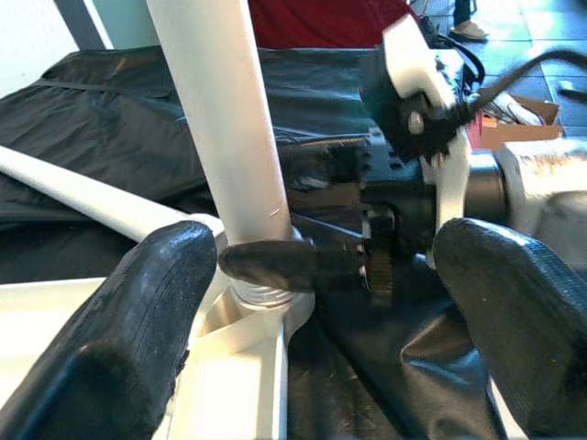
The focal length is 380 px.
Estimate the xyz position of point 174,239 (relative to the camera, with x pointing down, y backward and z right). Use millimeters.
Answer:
(4, -82, -27)

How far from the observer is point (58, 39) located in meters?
0.646

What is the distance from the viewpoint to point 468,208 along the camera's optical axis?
175mm

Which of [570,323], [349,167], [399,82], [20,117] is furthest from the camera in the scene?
[20,117]

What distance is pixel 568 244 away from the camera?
0.161 meters

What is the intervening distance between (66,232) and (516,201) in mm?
375

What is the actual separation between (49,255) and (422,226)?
1.080 feet

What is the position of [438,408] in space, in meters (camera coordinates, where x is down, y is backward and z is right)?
(0.104, -0.203, 0.078)

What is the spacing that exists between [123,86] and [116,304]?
64.3 centimetres

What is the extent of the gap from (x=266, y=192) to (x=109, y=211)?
0.214 m

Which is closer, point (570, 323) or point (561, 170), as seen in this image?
point (570, 323)

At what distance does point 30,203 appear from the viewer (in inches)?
15.48

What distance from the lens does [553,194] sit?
0.157m

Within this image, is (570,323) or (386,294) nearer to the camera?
(570,323)

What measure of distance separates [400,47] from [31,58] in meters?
0.690

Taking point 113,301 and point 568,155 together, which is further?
point 568,155

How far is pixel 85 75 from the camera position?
0.649m

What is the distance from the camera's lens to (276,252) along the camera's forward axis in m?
0.180

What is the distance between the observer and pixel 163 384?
0.228 feet

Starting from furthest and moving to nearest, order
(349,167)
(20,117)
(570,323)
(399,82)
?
(20,117), (349,167), (399,82), (570,323)

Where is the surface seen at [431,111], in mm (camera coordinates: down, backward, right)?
(-41, -140, 51)

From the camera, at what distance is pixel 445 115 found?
0.140 meters

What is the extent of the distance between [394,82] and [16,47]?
683mm
